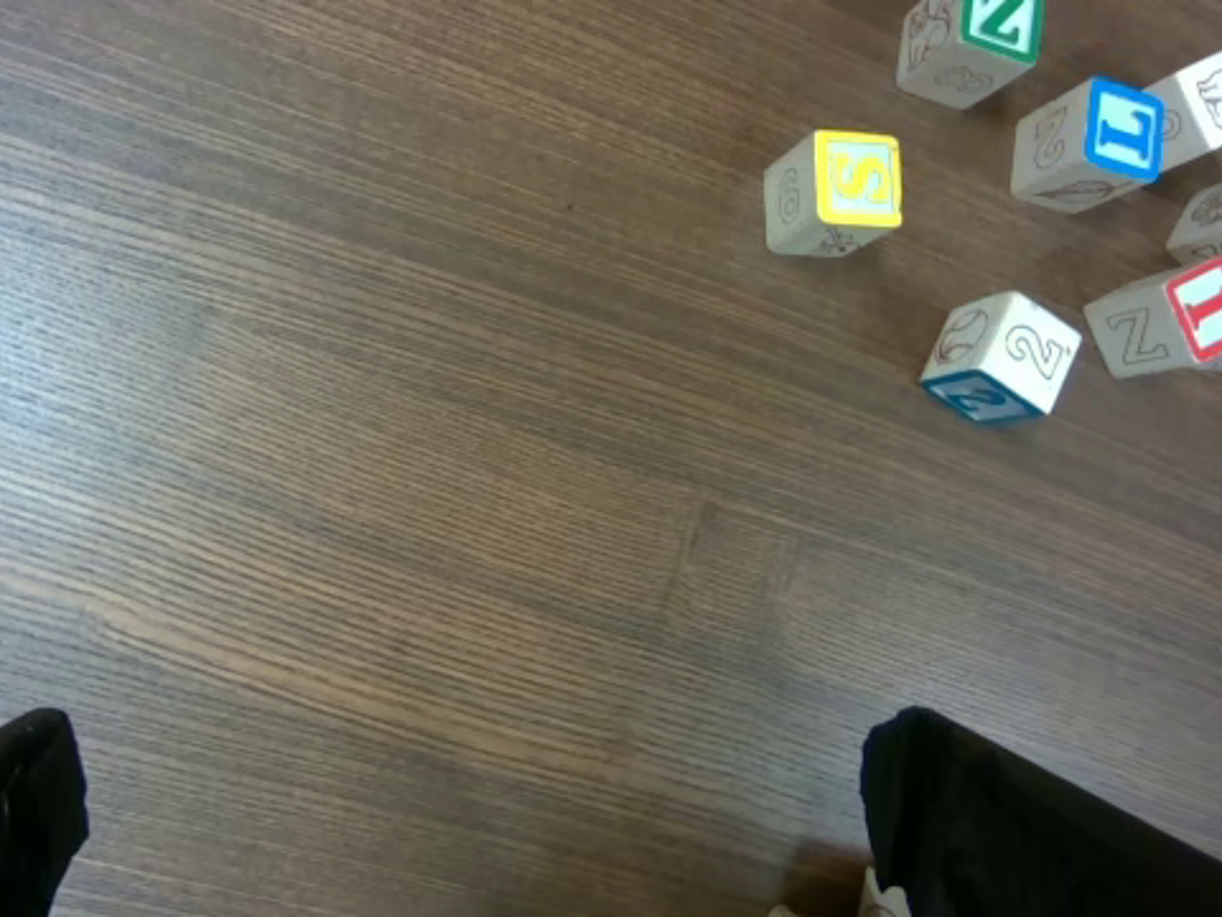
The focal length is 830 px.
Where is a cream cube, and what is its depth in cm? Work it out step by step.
Position in the image: (1004, 352)
Edge pixels: (972, 418), (1030, 302)
Apparent span = √((1030 - 972)² + (418 - 302)²) = 130 px
True span ≈ 4.1 cm
Depth = focal length × true span / apparent span = 830 × 4.1 / 130 = 26.2 cm
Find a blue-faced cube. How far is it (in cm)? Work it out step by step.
Position in the image: (1088, 154)
Edge pixels: (1083, 208), (1096, 77)
Apparent span = √((1096 - 1083)² + (208 - 77)²) = 132 px
True span ≈ 4.4 cm
Depth = focal length × true span / apparent span = 830 × 4.4 / 132 = 27.7 cm
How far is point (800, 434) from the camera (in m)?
0.28
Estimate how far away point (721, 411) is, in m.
0.27
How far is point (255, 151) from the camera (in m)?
0.25
